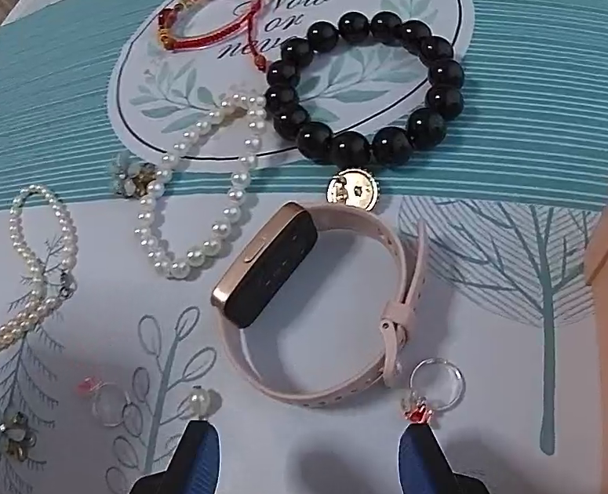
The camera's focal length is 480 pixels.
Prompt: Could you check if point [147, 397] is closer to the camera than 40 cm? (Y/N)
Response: Y

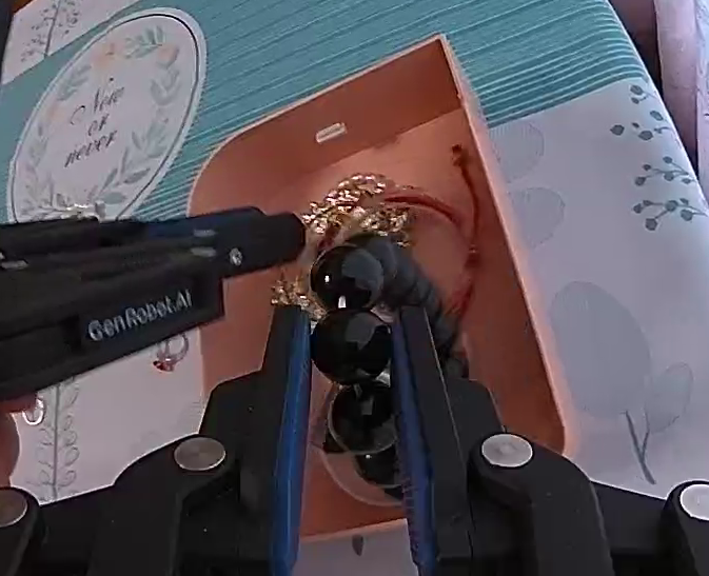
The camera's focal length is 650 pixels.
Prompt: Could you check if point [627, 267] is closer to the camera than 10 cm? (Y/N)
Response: N

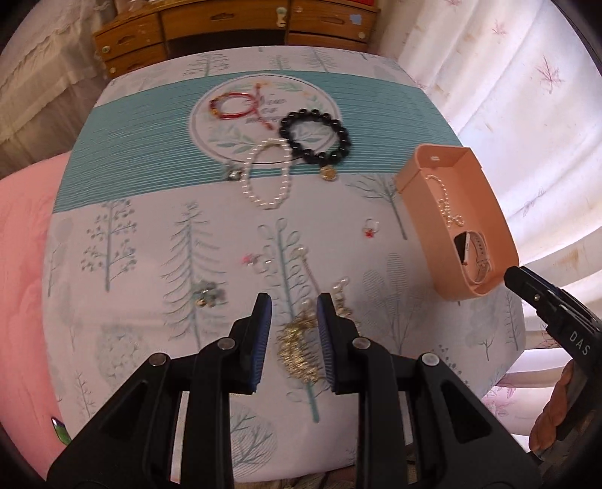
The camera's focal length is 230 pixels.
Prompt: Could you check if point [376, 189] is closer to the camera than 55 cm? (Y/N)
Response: Y

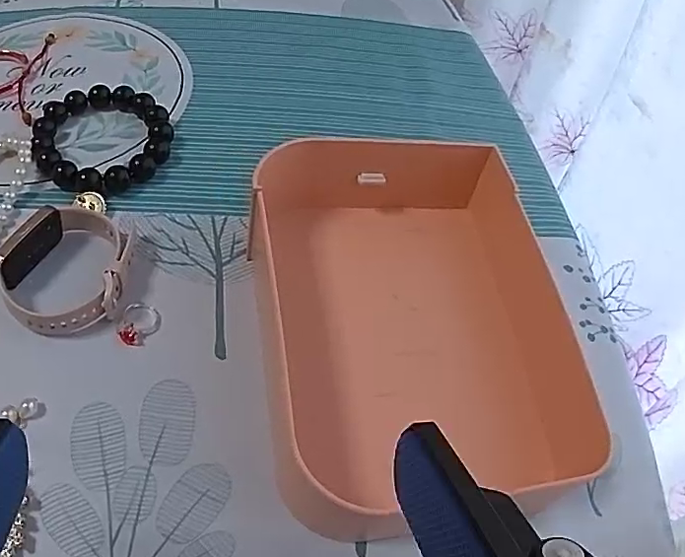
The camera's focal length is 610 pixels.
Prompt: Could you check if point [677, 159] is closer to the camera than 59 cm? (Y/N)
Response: Y

